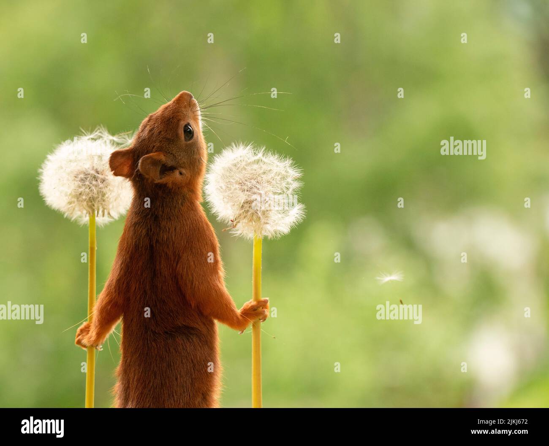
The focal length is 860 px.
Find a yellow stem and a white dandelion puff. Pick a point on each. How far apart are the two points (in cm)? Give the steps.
Yellow stem: pixel (91, 313), depth ≈ 52.6 cm
White dandelion puff: pixel (254, 191), depth ≈ 49.2 cm
Offset across the image ≈ 12.5 cm
Depth offset = 52.6 − 49.2 = 3.4 cm
Straight-line distance = √(offset across the image² + depth offset²) = √(12.5² + 3.4²) = 13.0 cm
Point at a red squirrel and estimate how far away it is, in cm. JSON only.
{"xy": [167, 271], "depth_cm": 50.9}
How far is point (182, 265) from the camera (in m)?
0.51
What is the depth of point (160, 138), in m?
0.52
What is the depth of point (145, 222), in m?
0.52
